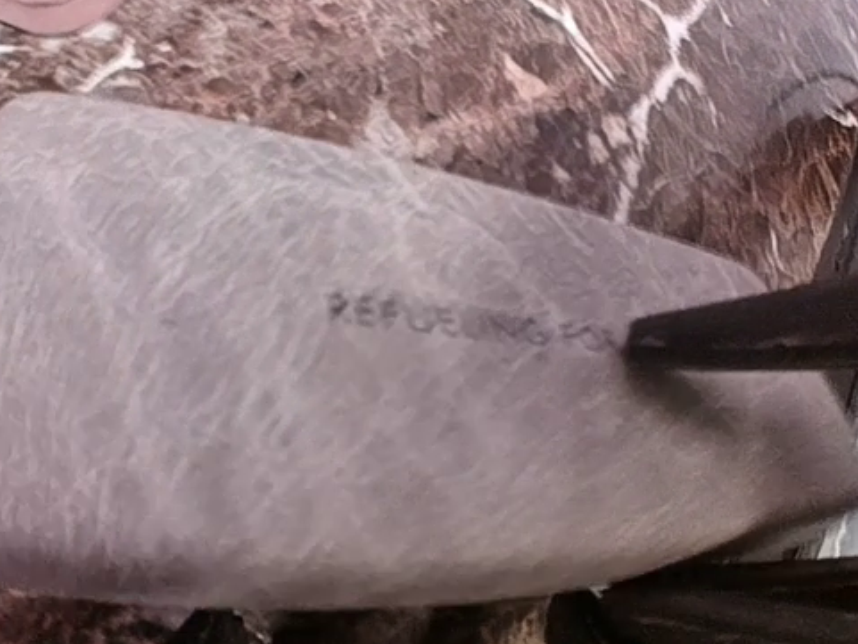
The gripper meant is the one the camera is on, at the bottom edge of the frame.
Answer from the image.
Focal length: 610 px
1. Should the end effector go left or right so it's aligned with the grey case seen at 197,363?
left
